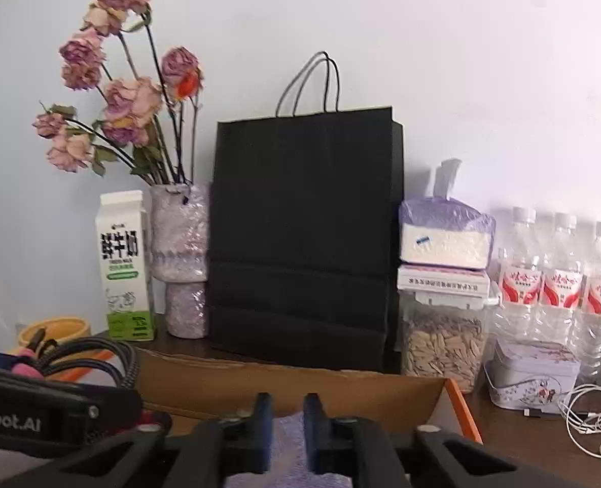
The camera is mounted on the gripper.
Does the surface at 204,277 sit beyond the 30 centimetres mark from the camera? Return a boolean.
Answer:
true
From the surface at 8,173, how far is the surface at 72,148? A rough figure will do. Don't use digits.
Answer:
seventy-nine centimetres
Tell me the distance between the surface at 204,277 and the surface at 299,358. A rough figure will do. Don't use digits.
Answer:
nineteen centimetres
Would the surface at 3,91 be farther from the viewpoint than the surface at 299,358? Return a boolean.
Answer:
true
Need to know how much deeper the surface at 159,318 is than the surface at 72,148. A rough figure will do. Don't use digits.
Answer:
thirteen centimetres
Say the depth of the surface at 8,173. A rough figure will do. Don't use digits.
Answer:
ninety-six centimetres
